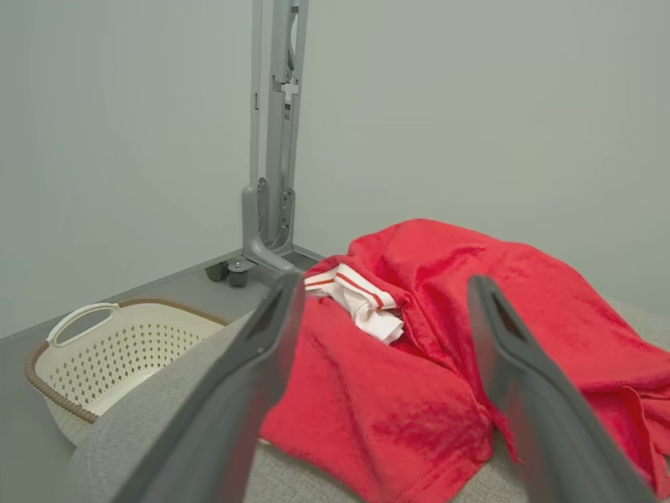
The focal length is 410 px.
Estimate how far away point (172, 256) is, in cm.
88.2
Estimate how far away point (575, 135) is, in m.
0.73
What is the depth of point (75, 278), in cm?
71.8
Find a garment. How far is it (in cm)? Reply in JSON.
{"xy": [385, 417], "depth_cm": 24.5}
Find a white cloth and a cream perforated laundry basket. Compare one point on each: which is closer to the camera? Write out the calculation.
White cloth: pixel (367, 302), depth ≈ 30.6 cm
Cream perforated laundry basket: pixel (87, 368), depth ≈ 63.6 cm
Comparison: 30.6 < 63.6
Closer to the camera: white cloth
